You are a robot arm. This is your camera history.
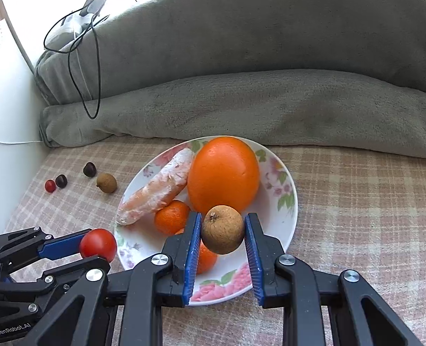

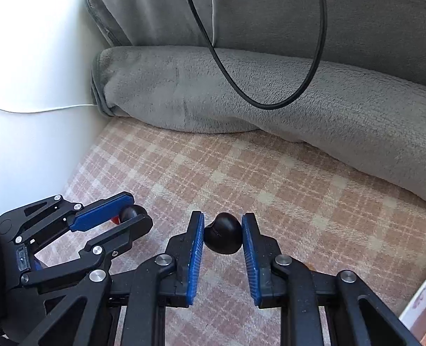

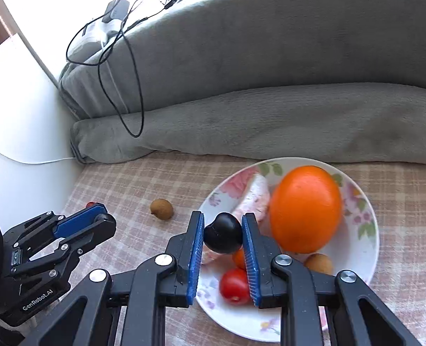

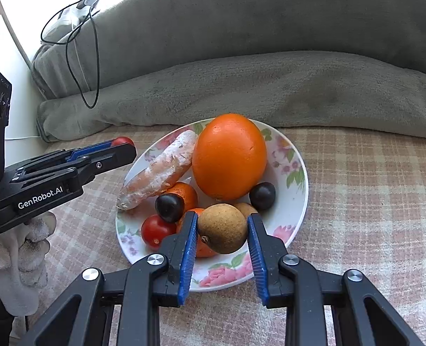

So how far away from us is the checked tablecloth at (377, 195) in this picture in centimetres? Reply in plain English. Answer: Around 16.1 centimeters.
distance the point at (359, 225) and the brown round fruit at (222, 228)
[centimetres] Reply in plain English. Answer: My estimate is 13.2 centimeters.
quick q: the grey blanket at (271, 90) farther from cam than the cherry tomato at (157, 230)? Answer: Yes.
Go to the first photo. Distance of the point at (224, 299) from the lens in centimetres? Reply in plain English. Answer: Looks like 13.4 centimeters.
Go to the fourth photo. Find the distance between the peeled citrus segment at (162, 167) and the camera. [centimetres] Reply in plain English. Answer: Looks like 18.3 centimeters.
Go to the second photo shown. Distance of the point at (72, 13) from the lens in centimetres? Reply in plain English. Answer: 20.0 centimeters or so.
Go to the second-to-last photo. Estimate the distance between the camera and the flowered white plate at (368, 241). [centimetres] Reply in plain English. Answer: It's roughly 14.0 centimeters from the lens.
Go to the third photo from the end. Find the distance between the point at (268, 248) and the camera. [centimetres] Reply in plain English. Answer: It's about 9.0 centimeters away.
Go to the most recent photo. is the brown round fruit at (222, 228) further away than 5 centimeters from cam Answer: Yes.
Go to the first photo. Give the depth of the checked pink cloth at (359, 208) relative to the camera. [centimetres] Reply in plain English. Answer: The depth is 17.6 centimeters.
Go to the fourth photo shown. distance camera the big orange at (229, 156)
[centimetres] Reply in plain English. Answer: Roughly 16.2 centimeters from the viewpoint.
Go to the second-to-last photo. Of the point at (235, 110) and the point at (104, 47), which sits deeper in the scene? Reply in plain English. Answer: The point at (104, 47), I'd say.
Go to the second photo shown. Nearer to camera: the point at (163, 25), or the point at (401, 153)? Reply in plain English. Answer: The point at (401, 153) is the nearer one.
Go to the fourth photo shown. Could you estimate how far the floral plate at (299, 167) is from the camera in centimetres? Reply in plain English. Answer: 16.9 centimeters, roughly.
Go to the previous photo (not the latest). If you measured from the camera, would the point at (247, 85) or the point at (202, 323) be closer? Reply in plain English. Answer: I'd say the point at (202, 323).
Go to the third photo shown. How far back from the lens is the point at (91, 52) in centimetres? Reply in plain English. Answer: Estimated at 32.3 centimeters.
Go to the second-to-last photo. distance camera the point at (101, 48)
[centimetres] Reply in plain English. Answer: Close to 32.3 centimeters.
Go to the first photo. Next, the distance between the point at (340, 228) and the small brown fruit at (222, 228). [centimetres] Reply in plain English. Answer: I'd say 13.1 centimeters.
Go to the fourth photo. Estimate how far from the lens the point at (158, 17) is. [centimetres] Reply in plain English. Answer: The point at (158, 17) sits about 22.3 centimeters away.
